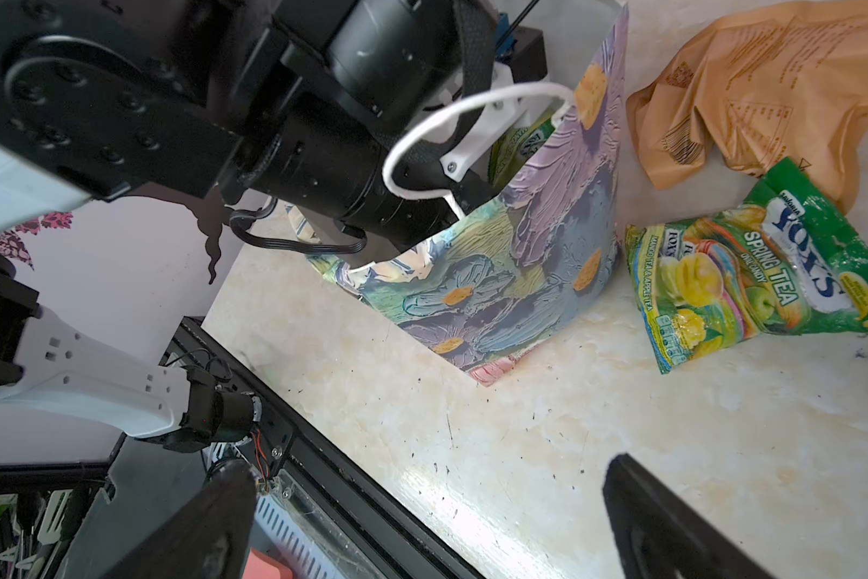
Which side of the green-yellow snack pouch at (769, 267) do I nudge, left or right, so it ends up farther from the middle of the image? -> left
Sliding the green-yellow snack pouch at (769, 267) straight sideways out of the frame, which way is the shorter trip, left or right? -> right
